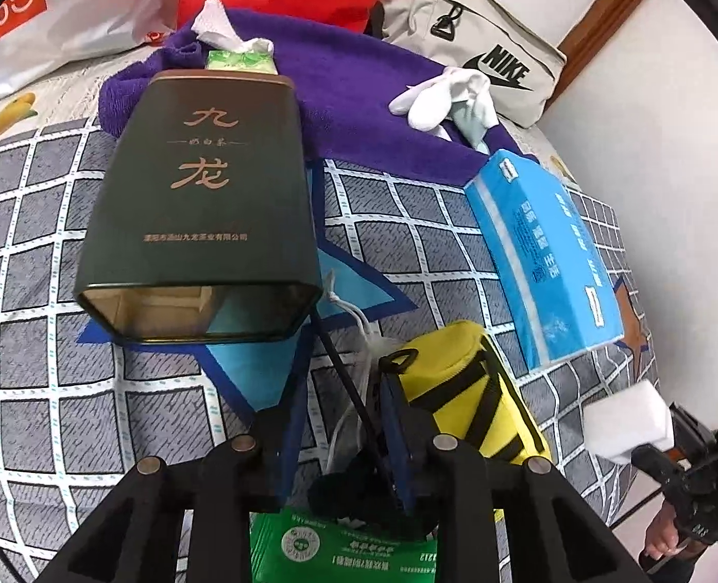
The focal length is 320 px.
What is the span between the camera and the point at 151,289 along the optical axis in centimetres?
7.2

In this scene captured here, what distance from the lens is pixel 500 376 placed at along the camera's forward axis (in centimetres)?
14.1

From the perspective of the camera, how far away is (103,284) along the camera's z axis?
65mm

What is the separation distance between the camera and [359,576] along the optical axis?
0.324 feet

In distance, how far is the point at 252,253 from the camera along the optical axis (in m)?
0.085

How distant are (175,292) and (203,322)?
32mm

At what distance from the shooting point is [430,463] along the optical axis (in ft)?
0.242

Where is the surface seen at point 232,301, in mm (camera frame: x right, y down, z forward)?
(-38, 3, 91)

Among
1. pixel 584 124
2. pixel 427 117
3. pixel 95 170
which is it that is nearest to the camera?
pixel 95 170

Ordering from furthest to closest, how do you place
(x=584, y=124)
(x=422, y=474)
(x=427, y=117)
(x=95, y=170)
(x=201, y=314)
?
(x=584, y=124)
(x=427, y=117)
(x=95, y=170)
(x=201, y=314)
(x=422, y=474)

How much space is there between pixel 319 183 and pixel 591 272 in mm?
191

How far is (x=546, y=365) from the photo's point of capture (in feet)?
0.594

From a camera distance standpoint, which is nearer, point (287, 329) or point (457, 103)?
point (287, 329)

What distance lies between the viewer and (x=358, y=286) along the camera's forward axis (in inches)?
6.53

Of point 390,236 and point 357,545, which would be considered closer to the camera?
point 357,545

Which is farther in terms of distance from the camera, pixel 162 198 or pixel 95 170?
pixel 95 170

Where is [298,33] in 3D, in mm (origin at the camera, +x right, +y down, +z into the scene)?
(-60, -280, 253)

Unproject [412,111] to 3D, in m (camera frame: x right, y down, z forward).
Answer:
(0.039, -0.127, 0.196)

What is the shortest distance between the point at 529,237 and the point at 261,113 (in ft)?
0.579

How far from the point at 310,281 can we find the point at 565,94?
2.618ft

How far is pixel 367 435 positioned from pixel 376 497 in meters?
0.028

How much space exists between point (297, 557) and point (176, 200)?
0.143 m

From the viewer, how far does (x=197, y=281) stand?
2.99 inches
